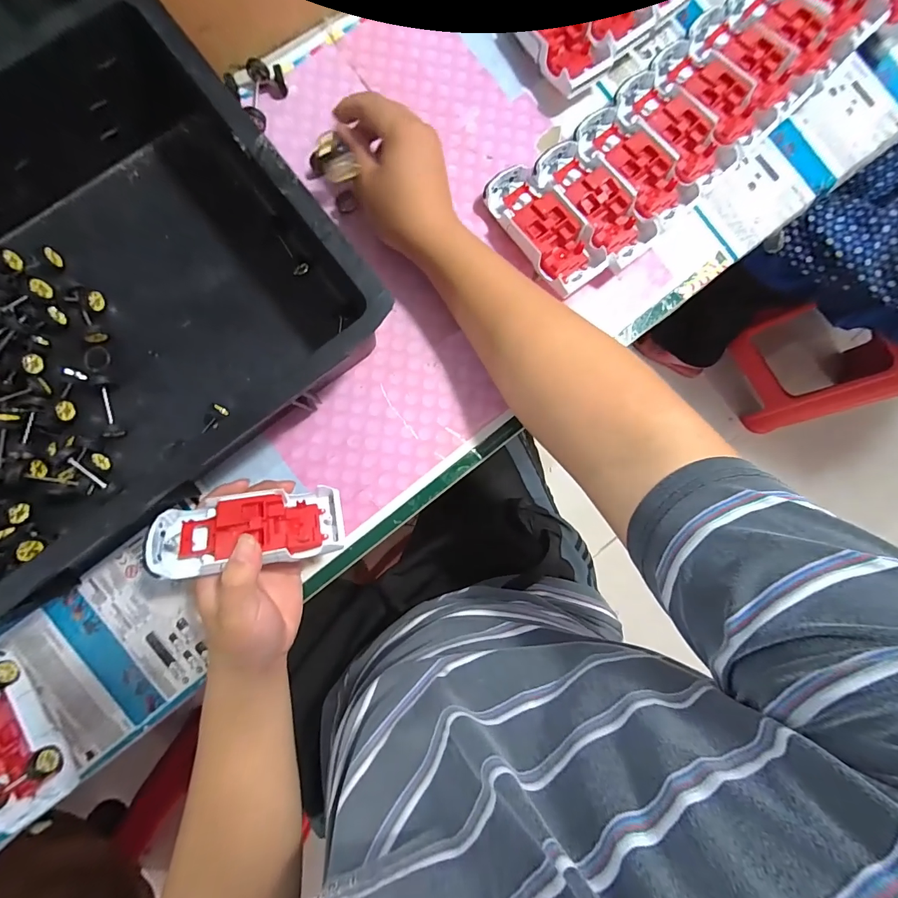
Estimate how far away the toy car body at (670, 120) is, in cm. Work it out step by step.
Endpoints: (637, 76), (715, 170)
Physical span ≈ 11.8 cm
Span in pixels = √((715 - 637)² + (170 - 76)²) = 122 px
Focal length ≈ 400 px
Distance = focal length · physical span / span in pixels = 400 · 11.8 / 122 = 38.7 cm
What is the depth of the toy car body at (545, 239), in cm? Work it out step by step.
Endpoints: (498, 173), (585, 285)
Physical span ≈ 13.3 cm
Span in pixels = √((585 - 498)² + (285 - 173)²) = 142 px
Distance = focal length · physical span / span in pixels = 400 · 13.3 / 142 = 37.5 cm
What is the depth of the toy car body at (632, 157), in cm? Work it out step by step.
Endpoints: (590, 115), (675, 210)
Physical span ≈ 12.2 cm
Span in pixels = √((675 - 590)² + (210 - 115)²) = 127 px
Distance = focal length · physical span / span in pixels = 400 · 12.2 / 127 = 38.4 cm
